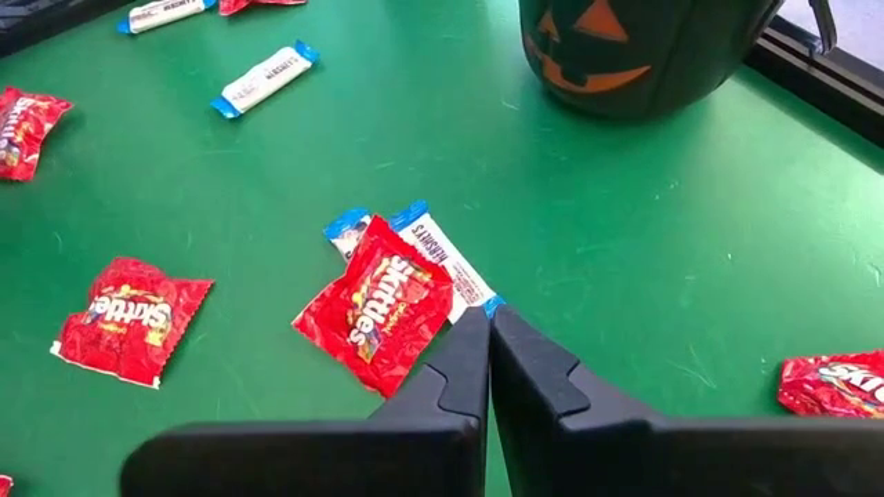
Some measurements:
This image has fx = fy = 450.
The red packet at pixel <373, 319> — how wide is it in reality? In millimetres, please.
63 millimetres
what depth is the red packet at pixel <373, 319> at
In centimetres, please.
25 centimetres
